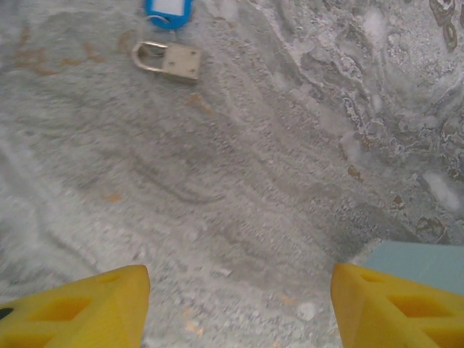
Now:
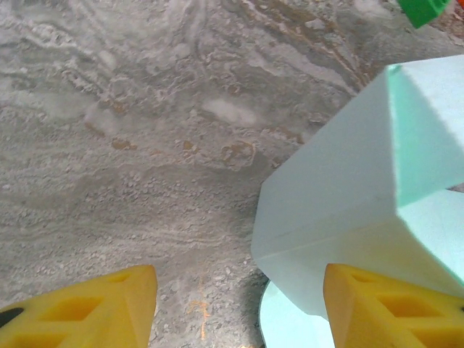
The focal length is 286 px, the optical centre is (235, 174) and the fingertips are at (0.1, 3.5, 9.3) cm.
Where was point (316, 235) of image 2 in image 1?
out of view
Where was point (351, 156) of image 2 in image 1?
out of view
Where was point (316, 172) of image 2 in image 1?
out of view
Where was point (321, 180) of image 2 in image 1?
out of view
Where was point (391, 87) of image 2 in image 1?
out of view
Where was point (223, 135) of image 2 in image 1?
[427, 206]
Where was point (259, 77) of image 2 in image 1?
out of view
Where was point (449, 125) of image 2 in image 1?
out of view
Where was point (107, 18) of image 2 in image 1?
[391, 71]
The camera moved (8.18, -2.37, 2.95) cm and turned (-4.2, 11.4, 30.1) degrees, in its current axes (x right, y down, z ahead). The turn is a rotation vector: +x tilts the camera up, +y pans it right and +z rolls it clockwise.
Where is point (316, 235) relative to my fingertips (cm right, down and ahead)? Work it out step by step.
In image 1: out of view, so can't triangulate
Depth ~ 10.0 cm
Right of the camera = (x - centre x) * depth / focal length = (316 - 235) * 10.0 / 286 = 2.8 cm
Down from the camera = (y - centre y) * depth / focal length = (235 - 174) * 10.0 / 286 = 2.1 cm
Offset = (right, down, depth) - fingertips = (2.8, 2.1, 10.0) - (0.1, 3.5, 9.3) = (2.7, -1.4, 0.7) cm
Would the fingertips close on that exact spot? maybe
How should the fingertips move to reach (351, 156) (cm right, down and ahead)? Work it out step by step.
In image 1: out of view, so can't triangulate
Depth ~ 9.1 cm
Right of the camera = (x - centre x) * depth / focal length = (351 - 235) * 9.1 / 286 = 3.7 cm
Down from the camera = (y - centre y) * depth / focal length = (156 - 174) * 9.1 / 286 = -0.6 cm
Offset = (right, down, depth) - fingertips = (3.7, -0.6, 9.1) - (0.1, 3.5, 9.3) = (3.6, -4.1, -0.2) cm
Would the fingertips close on that exact spot? no
